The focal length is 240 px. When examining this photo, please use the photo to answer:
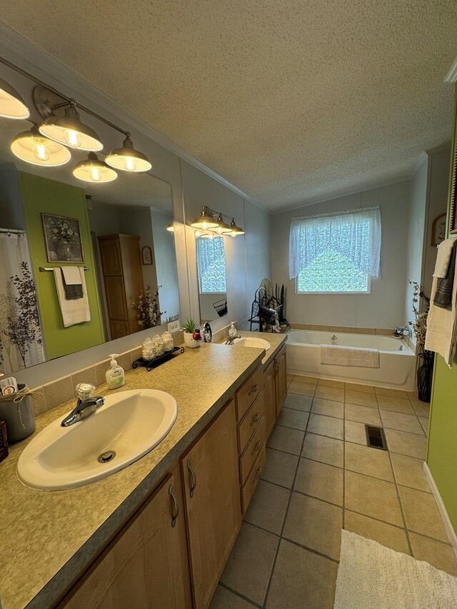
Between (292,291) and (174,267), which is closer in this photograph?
(174,267)

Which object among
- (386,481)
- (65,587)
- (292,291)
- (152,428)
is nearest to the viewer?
(65,587)

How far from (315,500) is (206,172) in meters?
2.61

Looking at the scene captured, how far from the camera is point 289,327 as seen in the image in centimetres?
396

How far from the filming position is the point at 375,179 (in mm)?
2998

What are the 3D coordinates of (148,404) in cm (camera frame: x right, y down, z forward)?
(-35, 44, 106)

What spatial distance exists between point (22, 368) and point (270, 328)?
253 centimetres

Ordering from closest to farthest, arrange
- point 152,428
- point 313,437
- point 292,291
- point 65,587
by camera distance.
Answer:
point 65,587
point 152,428
point 313,437
point 292,291

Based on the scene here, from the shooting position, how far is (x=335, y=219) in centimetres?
352

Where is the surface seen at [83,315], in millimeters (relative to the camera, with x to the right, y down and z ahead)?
(-711, 53, 1192)

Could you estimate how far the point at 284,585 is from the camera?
1156mm

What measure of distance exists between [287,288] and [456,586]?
10.9 feet

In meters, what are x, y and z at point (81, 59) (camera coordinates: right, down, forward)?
(-0.61, -1.02, 1.01)

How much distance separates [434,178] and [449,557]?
2.85 meters

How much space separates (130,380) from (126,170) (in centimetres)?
107

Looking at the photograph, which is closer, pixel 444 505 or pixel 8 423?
pixel 8 423

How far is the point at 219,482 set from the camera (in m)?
1.08

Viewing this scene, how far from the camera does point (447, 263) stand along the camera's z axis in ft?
3.96

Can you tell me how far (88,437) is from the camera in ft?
3.08

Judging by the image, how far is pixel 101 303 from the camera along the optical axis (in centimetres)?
127

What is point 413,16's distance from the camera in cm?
97

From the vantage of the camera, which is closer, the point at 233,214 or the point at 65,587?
the point at 65,587

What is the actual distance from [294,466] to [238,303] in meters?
1.64
